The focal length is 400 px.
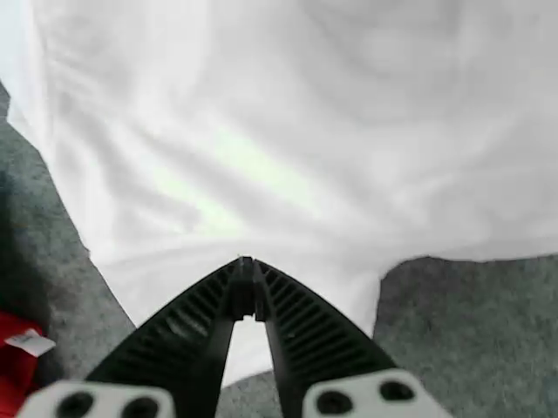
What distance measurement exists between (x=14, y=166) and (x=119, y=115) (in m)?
0.057

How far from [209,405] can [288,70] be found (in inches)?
5.36

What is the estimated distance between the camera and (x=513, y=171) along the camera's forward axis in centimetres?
18.7

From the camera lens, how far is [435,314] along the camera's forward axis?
8.31 inches

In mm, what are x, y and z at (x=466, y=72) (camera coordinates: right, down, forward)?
(86, -58, 175)

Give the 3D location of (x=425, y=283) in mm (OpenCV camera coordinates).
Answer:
(80, 41, 205)

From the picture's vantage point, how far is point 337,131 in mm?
183

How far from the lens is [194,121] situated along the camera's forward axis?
0.182 meters

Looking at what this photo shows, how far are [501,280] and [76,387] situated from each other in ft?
0.666

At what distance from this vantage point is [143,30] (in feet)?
0.559

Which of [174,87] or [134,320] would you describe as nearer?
[174,87]

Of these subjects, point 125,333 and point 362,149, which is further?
point 125,333

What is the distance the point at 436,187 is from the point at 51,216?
18.7cm

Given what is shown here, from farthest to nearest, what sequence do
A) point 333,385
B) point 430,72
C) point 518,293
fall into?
point 518,293 > point 430,72 > point 333,385

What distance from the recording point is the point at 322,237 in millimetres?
197

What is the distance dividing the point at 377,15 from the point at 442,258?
11.9 cm

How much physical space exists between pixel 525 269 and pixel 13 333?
0.256 meters

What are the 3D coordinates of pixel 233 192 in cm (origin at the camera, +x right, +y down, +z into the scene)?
(-1.8, -0.6, 19.1)

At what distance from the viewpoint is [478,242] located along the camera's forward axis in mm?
197

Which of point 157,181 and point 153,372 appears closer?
point 153,372

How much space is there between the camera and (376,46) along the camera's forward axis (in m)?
0.172

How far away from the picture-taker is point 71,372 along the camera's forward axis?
0.223m

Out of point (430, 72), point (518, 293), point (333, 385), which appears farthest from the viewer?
point (518, 293)
